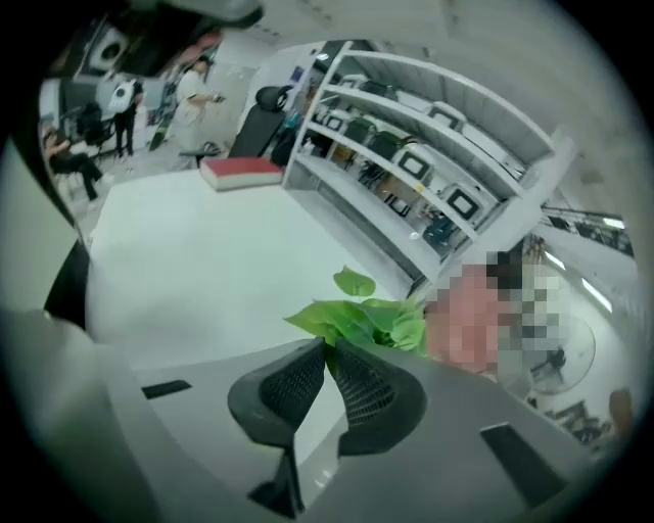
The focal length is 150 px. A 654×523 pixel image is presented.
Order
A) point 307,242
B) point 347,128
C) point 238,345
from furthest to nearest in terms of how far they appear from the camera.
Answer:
point 347,128 > point 307,242 > point 238,345

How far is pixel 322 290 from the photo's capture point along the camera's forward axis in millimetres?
332

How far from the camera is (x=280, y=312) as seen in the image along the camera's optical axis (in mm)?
260

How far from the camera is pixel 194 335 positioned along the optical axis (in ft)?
0.56

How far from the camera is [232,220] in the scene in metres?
0.35

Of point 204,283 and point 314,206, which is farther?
point 314,206

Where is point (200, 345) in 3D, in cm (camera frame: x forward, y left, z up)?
(16.6, 18.5, -12.0)

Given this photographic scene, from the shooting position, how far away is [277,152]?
1.95m

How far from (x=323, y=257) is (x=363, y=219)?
1759 mm

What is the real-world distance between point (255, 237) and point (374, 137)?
1501 millimetres

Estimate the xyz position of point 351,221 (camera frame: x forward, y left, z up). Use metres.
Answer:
(2.098, -0.294, 0.570)

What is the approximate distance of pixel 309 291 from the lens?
12.39 inches

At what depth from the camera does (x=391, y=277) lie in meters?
1.62

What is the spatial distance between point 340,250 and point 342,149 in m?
5.21

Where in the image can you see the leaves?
(373,319)

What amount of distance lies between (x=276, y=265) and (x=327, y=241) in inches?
7.43

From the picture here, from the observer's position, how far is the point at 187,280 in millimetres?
212

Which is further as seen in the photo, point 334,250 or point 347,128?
point 347,128
